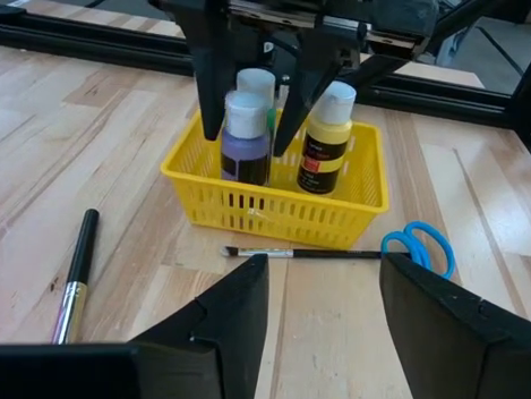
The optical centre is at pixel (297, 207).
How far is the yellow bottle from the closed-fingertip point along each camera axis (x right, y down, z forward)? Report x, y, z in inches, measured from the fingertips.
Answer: 0.6, -3.1, 6.1
